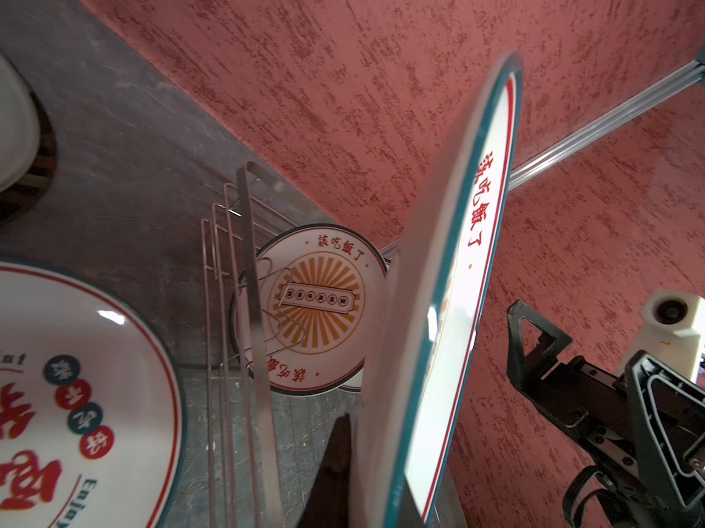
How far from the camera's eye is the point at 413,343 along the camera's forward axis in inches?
2.59

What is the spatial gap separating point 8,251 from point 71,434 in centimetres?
12.8

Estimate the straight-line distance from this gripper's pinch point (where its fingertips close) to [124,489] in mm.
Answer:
194

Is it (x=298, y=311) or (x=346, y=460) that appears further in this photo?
(x=298, y=311)

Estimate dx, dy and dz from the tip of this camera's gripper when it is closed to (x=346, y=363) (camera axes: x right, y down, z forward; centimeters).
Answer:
(-0.7, 3.8, 19.1)

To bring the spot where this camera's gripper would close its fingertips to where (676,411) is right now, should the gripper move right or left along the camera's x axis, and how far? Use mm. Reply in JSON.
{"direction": "right", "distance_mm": 201}

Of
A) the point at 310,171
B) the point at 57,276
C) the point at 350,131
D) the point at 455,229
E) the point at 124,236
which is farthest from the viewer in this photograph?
the point at 310,171

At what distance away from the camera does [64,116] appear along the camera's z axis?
29.1cm

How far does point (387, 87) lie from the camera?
0.568 metres

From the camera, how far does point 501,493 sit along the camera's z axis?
67.2 cm

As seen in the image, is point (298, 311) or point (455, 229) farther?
point (298, 311)

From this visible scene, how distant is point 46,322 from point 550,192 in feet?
3.318

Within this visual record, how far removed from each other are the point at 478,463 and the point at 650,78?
0.984m

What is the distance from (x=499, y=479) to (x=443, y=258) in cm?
83.8

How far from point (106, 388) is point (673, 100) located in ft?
4.003

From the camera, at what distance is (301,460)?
0.344 m

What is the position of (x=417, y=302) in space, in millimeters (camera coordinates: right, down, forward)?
(15, 8, 67)

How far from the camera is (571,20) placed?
1.795 feet

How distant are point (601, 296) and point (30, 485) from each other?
927 mm

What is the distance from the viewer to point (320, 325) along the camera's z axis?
1.036 feet

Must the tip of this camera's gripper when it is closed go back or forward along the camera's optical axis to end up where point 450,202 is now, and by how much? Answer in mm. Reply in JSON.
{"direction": "back", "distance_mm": 27}

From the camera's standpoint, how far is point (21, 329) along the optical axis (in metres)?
0.186

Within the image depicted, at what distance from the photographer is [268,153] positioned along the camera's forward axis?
2.053 ft

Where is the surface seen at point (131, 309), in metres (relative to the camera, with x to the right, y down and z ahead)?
(-0.171, 0.033, 0.234)

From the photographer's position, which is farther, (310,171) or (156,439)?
(310,171)

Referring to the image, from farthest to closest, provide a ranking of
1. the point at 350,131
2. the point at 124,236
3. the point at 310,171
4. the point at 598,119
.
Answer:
the point at 598,119 > the point at 310,171 > the point at 350,131 > the point at 124,236

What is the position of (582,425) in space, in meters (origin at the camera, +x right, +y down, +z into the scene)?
(0.177, 0.116, 0.224)
